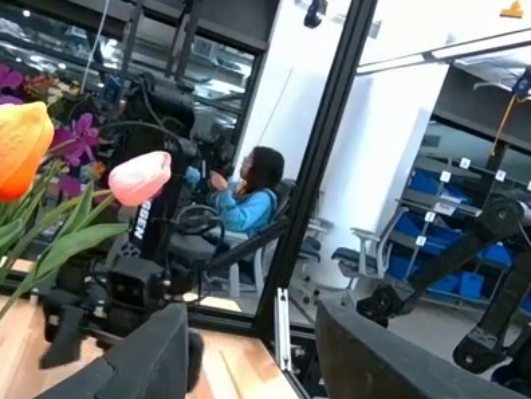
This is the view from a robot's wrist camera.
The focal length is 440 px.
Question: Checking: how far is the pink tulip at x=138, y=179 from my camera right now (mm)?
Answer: 310 millimetres from the camera.

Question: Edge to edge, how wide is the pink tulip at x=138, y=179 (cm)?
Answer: It measures about 3.2 centimetres.

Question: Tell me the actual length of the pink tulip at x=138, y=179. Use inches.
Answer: I make the pink tulip at x=138, y=179 about 1.8 inches.

